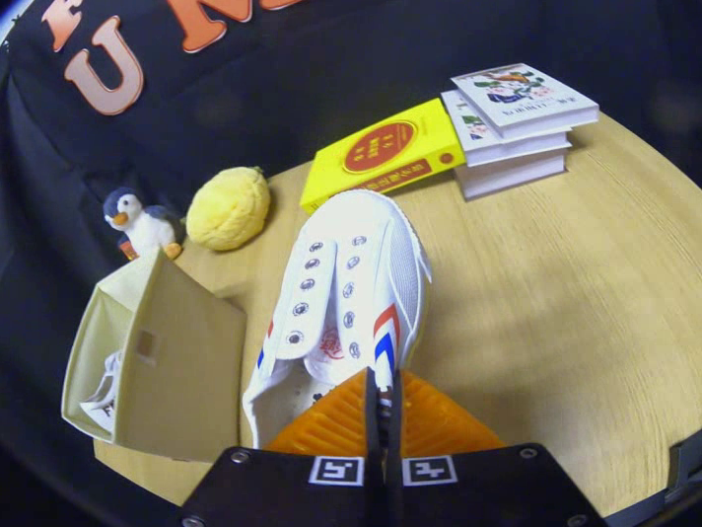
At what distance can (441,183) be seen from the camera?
1.453ft

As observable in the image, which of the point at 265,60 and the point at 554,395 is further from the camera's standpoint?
the point at 265,60

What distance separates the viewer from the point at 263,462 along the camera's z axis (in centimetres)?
7.0

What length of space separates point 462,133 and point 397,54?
296 mm

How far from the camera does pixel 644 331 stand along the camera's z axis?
0.196 metres

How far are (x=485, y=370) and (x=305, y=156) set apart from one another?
67.5cm

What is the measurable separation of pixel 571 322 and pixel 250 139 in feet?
2.512

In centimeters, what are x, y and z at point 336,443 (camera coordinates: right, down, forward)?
(-0.6, 6.8, 9.0)

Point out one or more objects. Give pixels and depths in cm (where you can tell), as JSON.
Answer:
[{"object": "beige storage box", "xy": [176, 364], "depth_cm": 28.3}, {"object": "white canvas shoe", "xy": [343, 297]}, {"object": "wooden desk", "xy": [591, 316], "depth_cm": 23.5}]

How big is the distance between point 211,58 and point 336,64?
0.937 ft

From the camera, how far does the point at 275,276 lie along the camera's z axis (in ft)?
1.511

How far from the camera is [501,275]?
1.014 feet

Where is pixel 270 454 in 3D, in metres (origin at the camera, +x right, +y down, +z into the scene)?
(-0.024, 0.062, 0.074)

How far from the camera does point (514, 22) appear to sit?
0.399m

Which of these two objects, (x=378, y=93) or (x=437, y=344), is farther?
(x=378, y=93)

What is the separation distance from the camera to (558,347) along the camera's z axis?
235 millimetres

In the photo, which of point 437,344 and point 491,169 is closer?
point 437,344

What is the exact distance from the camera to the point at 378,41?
48.6cm
